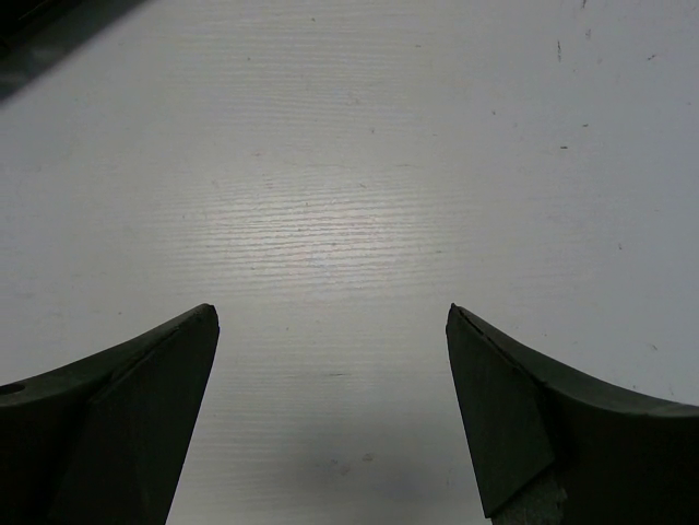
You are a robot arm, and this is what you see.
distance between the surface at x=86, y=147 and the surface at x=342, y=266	18.6 cm.
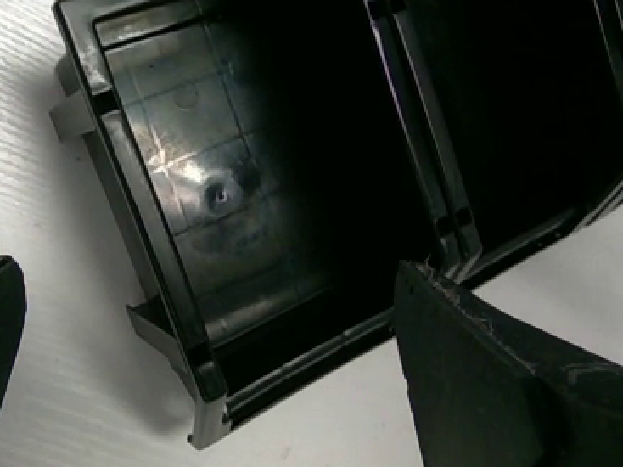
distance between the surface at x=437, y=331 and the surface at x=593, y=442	5.0 cm.
